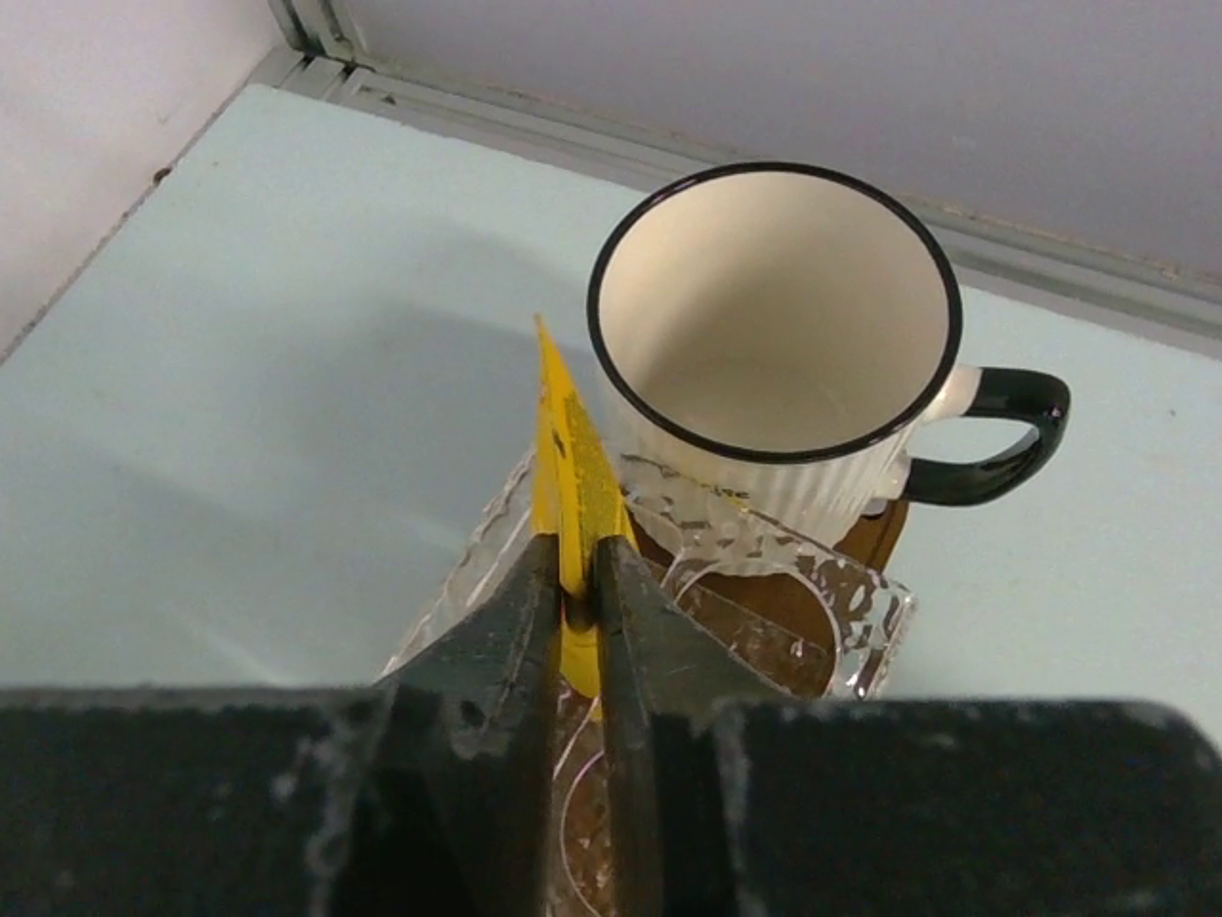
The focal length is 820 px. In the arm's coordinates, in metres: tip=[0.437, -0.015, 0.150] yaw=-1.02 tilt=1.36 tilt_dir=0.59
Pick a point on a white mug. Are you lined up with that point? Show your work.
White mug: pixel (774, 304)
Spot straight below the gripper: (578, 556)
Error right in the image ≈ 0.047 m
Error up in the image ≈ 0.100 m
Image right, in the arm's axes = (cos(yaw), sin(yaw)) = (cos(-1.02), sin(-1.02)) = (0.523, -0.852)
Image up, in the arm's axes = (-sin(yaw), cos(yaw)) = (0.852, 0.523)
Move = error right × image right + error up × image up = 0.047 × (0.523, -0.852) + 0.100 × (0.852, 0.523) = (0.110, 0.012) m
Target = tip + move = (0.437, -0.015) + (0.110, 0.012) = (0.547, -0.003) m
Distance to move = √(0.110² + 0.012²) = 0.111 m
Lined up (within 0.02 m)? 0.111 ≥ 0.02, so no
